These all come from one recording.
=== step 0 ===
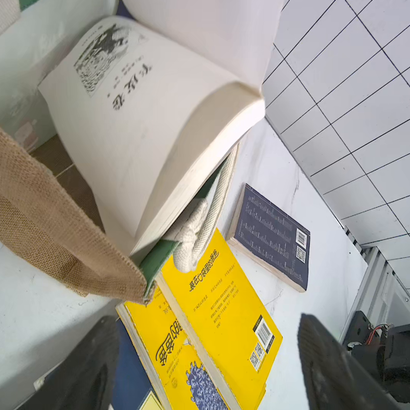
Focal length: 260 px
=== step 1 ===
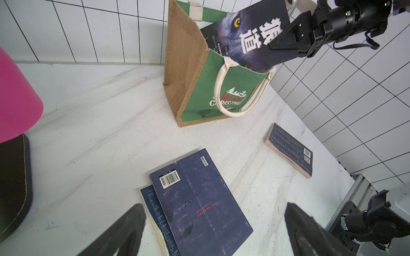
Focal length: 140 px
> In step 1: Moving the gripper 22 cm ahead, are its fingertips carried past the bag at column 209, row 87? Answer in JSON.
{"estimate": false}
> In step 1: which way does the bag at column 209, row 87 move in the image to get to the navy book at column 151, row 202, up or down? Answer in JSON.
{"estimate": "down"}
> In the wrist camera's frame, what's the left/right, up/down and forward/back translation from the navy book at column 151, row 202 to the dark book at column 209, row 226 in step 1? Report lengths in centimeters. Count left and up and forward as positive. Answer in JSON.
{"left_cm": -11.4, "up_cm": -4.7, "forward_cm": 0.5}
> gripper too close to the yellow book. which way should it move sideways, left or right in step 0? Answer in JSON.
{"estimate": "right"}
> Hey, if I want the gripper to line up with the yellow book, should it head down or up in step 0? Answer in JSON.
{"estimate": "down"}
